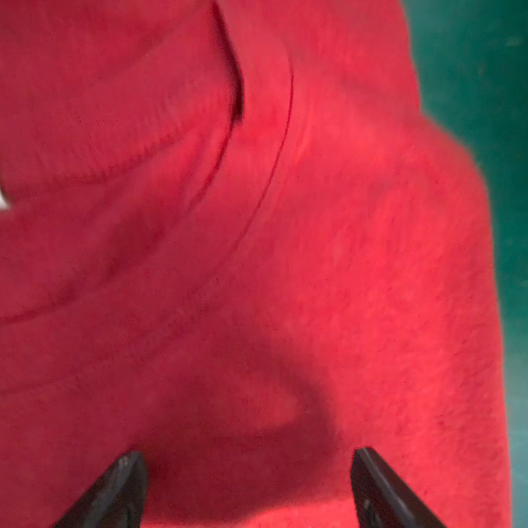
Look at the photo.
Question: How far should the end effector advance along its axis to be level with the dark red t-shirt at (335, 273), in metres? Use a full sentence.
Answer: Looking down the gripper's axis, the fingertips are behind the dark red t-shirt at (335, 273) by 0.034 m.

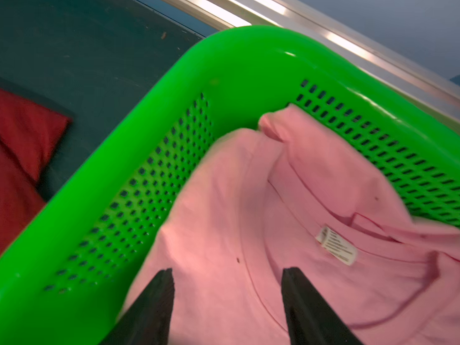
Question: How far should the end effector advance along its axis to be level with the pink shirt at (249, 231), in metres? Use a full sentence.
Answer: Looking down the gripper's axis, the fingertips are behind the pink shirt at (249, 231) by 0.074 m.

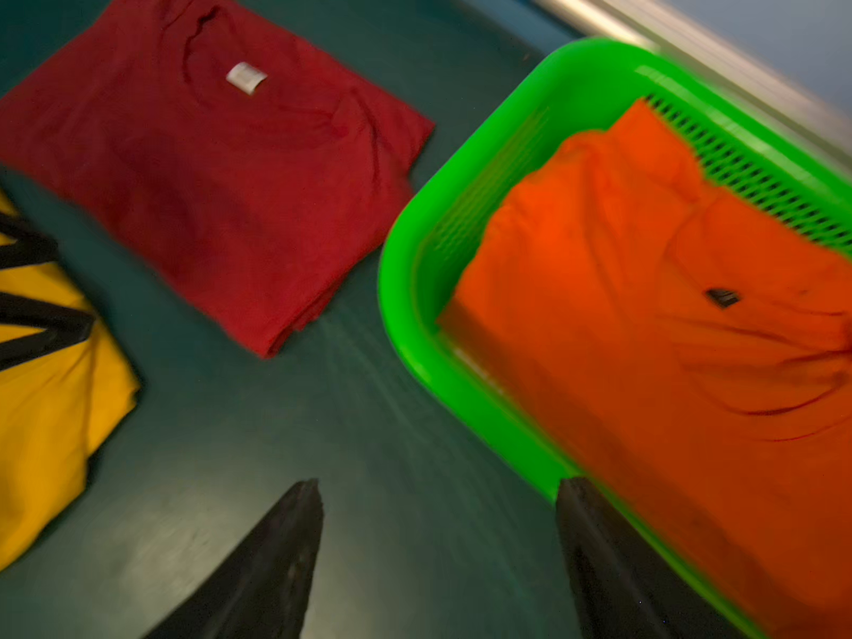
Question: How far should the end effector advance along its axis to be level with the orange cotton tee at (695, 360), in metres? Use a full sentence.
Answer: Looking down the gripper's axis, the fingertips are behind the orange cotton tee at (695, 360) by 0.156 m.

